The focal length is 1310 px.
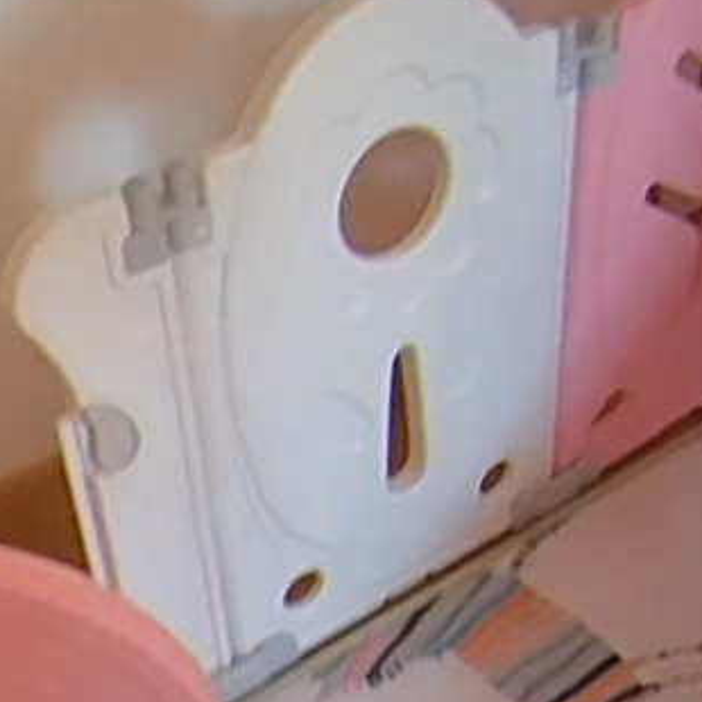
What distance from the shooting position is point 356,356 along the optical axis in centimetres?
113.3

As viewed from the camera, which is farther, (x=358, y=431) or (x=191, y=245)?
(x=358, y=431)

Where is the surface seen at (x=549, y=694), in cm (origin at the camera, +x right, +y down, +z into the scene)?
(18.3, 31.6, 119.3)

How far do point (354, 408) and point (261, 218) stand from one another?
0.789ft

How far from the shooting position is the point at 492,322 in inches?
48.73

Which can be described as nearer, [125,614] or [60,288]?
[125,614]

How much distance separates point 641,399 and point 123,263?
2.438ft

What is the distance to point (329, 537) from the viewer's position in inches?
47.56

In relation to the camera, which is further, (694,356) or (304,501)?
(694,356)

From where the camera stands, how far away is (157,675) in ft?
2.310

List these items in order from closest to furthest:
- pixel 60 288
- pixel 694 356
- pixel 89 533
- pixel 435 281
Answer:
pixel 60 288 → pixel 89 533 → pixel 435 281 → pixel 694 356

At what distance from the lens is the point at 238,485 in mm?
1116

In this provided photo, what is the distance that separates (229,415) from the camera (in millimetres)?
1067

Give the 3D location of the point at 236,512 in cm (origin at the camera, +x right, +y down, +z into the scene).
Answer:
(-9.9, 14.1, 112.9)

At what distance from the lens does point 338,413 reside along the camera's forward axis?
114.8 cm

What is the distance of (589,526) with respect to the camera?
136.9cm

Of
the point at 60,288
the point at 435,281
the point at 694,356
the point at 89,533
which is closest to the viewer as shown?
the point at 60,288

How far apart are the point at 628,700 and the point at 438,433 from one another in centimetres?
30.3

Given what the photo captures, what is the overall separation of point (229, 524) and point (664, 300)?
1.873ft

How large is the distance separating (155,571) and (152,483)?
0.096 m

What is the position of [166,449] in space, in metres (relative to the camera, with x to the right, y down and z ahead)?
(-0.144, 0.077, 1.017)

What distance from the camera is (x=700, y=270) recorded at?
1.449m

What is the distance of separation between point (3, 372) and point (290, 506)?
29.2 cm
